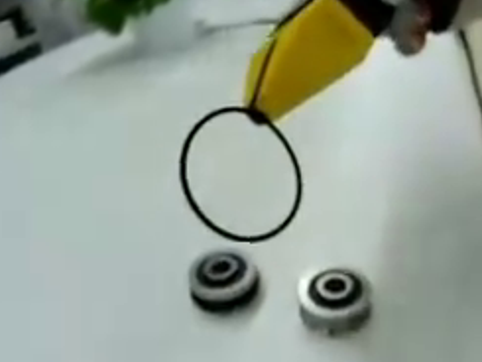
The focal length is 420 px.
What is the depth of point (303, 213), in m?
0.32
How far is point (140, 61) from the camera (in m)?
0.79
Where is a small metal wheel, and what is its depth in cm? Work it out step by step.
Location: (221, 278)
Opposite edges: (189, 282), (258, 282)
Apparent size = 258 - 189 = 69 px
Physical size ≈ 4.1 cm
Distance from the camera = focal length × physical size / apparent size = 420 × 4.1 / 69 = 25.0 cm
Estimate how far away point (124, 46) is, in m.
0.97
